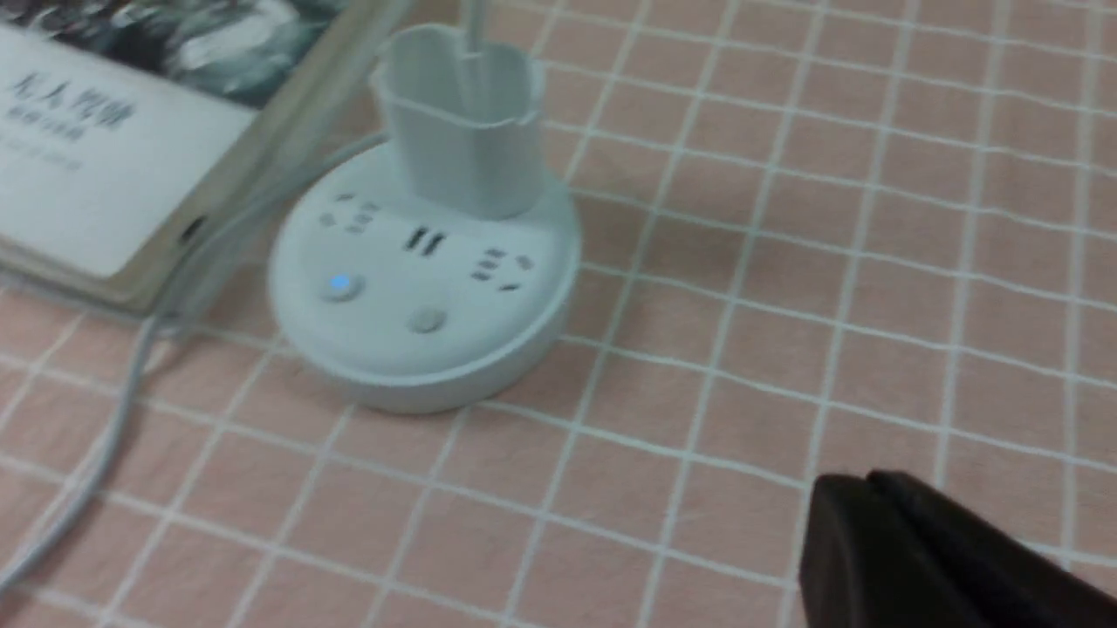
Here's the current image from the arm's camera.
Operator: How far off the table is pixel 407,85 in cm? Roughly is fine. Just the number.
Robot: 7
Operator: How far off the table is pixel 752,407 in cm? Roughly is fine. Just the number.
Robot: 0
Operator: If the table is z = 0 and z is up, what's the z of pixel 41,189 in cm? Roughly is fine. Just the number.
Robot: 4
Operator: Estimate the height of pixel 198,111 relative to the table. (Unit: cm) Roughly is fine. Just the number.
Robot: 4
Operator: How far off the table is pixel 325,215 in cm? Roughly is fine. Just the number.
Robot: 3
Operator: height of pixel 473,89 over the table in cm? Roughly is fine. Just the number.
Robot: 8
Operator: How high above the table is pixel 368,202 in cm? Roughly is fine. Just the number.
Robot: 3
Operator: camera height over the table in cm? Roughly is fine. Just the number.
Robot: 30
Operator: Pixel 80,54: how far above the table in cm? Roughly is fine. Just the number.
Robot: 4
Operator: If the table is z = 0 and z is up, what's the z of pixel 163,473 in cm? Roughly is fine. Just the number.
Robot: 0
